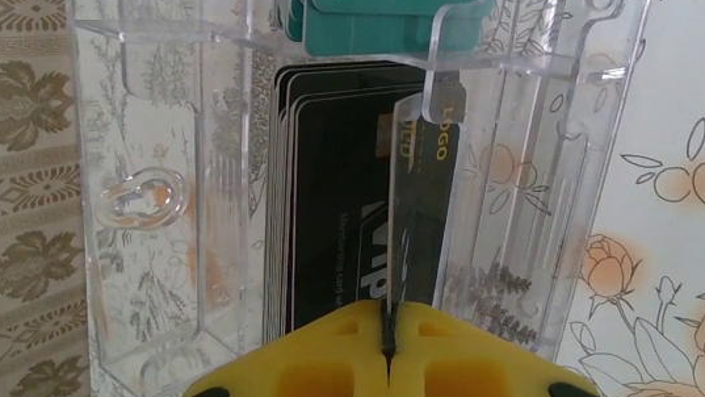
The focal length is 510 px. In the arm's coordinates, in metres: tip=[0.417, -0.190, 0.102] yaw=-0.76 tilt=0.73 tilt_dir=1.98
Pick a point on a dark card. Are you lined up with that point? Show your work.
Dark card: pixel (407, 208)
Spot straight below the gripper: (559, 213)
Offset right in the picture ~ -0.004 m
Offset up in the picture ~ 0.020 m
Picture right, in the arm's axes = (cos(yaw), sin(yaw)) = (cos(-0.76), sin(-0.76)) = (0.725, -0.689)
Picture up, in the arm's axes = (-sin(yaw), cos(yaw)) = (0.689, 0.725)
Move = offset right * picture right + offset up * picture up = -0.004 * (0.725, -0.689) + 0.020 * (0.689, 0.725) = (0.011, 0.017) m
Target = tip + move = (0.417, -0.190) + (0.011, 0.017) = (0.428, -0.173) m
Length of the move = sqrt(0.011**2 + 0.017**2) = 0.02025 m
Lined up (within 0.02 m)? 0.02025 >= 0.02, so no
